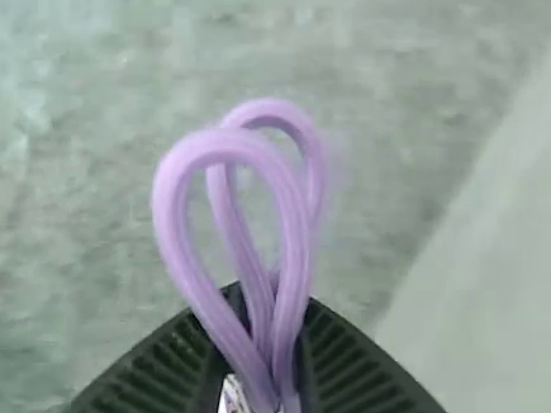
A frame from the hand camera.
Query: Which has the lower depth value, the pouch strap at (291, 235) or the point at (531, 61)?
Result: pouch strap at (291, 235)
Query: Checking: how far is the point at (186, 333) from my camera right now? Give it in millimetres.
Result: 112
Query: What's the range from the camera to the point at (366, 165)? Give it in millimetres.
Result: 183
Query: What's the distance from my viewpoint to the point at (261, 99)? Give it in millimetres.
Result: 179
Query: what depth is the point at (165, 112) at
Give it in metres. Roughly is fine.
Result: 0.18
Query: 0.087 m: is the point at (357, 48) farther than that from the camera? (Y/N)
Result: Y.
